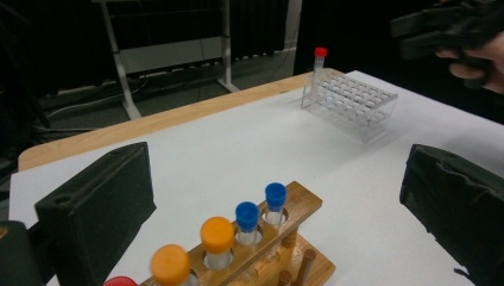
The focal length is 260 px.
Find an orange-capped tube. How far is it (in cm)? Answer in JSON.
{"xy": [218, 230], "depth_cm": 16.0}
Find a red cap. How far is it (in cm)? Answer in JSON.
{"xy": [321, 50], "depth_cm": 48.1}
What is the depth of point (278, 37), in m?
2.68
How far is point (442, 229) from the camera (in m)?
0.07
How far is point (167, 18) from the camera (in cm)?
187.3
